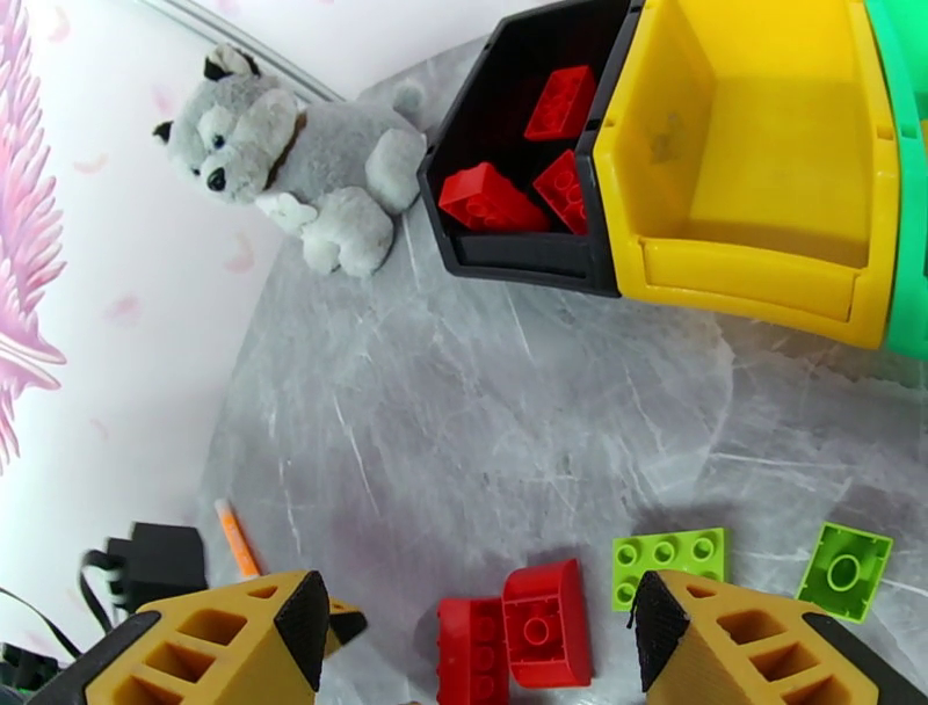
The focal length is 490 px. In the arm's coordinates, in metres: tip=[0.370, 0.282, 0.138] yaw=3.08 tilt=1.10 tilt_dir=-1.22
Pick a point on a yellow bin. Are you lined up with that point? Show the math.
Yellow bin: at (744, 280)
Spot straight below the gripper: (673, 576)
Offset right in the image ≈ 0.059 m
Offset up in the image ≈ 0.102 m
Image right, in the arm's axes = (cos(yaw), sin(yaw)) = (cos(3.08), sin(3.08)) = (-0.998, 0.062)
Image up, in the arm's axes = (-sin(yaw), cos(yaw)) = (-0.062, -0.998)
Move = offset right * image right + offset up * image up = 0.059 * (-0.998, 0.062) + 0.102 * (-0.062, -0.998) = (-0.065, -0.098) m
Target = tip + move = (0.370, 0.282) + (-0.065, -0.098) = (0.305, 0.184) m
Distance to move = sqrt((-0.065)^2 + (-0.098)^2) = 0.118 m
Lined up (within 0.02 m)? 0.118 >= 0.02, so no
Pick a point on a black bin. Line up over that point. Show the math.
Black bin: at (512, 249)
Spot straight below the gripper: (673, 576)
Offset right in the image ≈ -0.046 m
Offset up in the image ≈ 0.165 m
Image right, in the arm's axes = (cos(yaw), sin(yaw)) = (cos(3.08), sin(3.08)) = (-0.998, 0.062)
Image up, in the arm's axes = (-sin(yaw), cos(yaw)) = (-0.062, -0.998)
Move = offset right * image right + offset up * image up = -0.046 * (-0.998, 0.062) + 0.165 * (-0.062, -0.998) = (0.036, -0.168) m
Target = tip + move = (0.370, 0.282) + (0.036, -0.168) = (0.406, 0.114) m
Distance to move = sqrt(0.036^2 + (-0.168)^2) = 0.172 m
Lined up before the move (within 0.02 m)? 0.172 >= 0.02, so no
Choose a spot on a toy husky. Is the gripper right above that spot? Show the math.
Toy husky: at (289, 162)
Spot straight below the gripper: (673, 576)
Offset right in the image ≈ -0.193 m
Offset up in the image ≈ 0.288 m
Image right, in the arm's axes = (cos(yaw), sin(yaw)) = (cos(3.08), sin(3.08)) = (-0.998, 0.062)
Image up, in the arm's axes = (-sin(yaw), cos(yaw)) = (-0.062, -0.998)
Move = offset right * image right + offset up * image up = -0.193 * (-0.998, 0.062) + 0.288 * (-0.062, -0.998) = (0.175, -0.299) m
Target = tip + move = (0.370, 0.282) + (0.175, -0.299) = (0.545, -0.017) m
Distance to move = sqrt(0.175^2 + (-0.299)^2) = 0.346 m
Lined up (within 0.02 m)? 0.346 >= 0.02, so no
